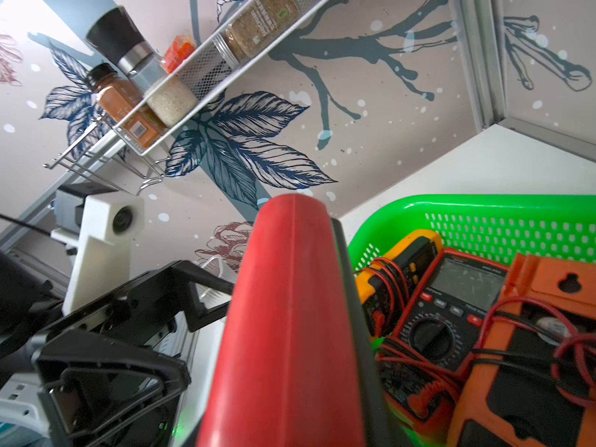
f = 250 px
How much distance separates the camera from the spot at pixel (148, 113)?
around 36cm
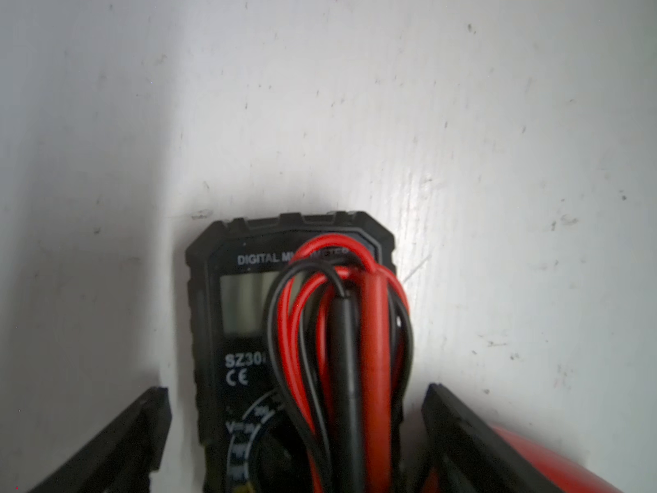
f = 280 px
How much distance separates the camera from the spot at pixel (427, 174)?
around 12cm
